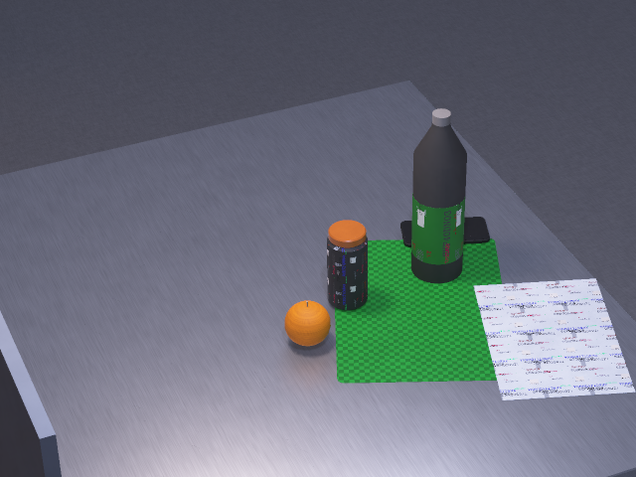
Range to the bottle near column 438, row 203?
2.83m
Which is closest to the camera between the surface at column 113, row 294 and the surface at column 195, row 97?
The surface at column 113, row 294
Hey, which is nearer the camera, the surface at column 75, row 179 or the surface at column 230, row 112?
The surface at column 75, row 179
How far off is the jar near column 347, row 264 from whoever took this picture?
2.80m
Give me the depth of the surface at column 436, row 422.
2.63m
